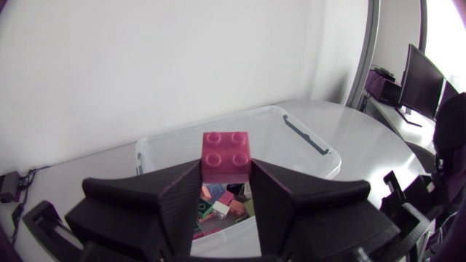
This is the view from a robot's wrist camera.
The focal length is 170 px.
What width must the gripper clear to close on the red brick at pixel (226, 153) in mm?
About 31 millimeters
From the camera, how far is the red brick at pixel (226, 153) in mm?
About 103 millimeters
